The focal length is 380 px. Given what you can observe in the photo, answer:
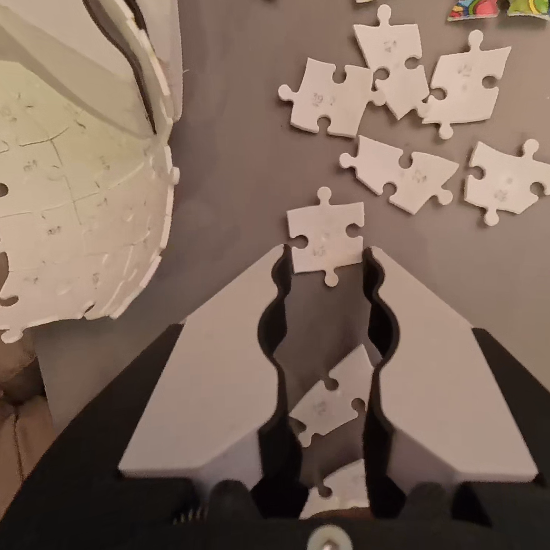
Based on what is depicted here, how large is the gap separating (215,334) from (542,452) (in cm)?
7.1

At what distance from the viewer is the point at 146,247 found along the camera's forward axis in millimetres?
143

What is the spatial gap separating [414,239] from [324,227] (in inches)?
1.45

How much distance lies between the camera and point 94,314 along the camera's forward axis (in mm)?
137

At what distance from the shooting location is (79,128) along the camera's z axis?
163 mm

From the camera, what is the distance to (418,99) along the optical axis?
0.481 feet

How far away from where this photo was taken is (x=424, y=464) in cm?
6.2

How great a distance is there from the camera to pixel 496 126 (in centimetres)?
14.4

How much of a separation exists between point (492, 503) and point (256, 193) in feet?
0.435

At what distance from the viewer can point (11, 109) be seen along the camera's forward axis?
16.3 cm

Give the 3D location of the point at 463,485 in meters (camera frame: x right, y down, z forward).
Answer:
(0.031, 0.034, 0.057)

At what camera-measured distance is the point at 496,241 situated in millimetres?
143

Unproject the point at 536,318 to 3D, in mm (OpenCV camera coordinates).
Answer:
(105, 18, 140)

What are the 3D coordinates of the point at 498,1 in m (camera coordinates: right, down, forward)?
(0.089, -0.108, 0.144)

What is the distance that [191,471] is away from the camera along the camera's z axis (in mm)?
64
